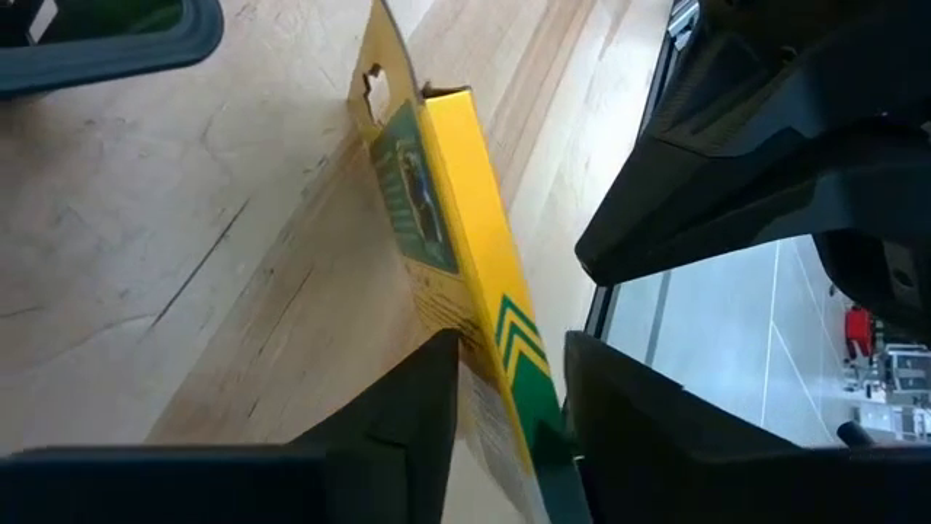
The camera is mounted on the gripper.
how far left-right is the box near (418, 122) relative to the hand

Left: 2.0 cm

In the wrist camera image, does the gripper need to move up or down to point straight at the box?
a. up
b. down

a. up

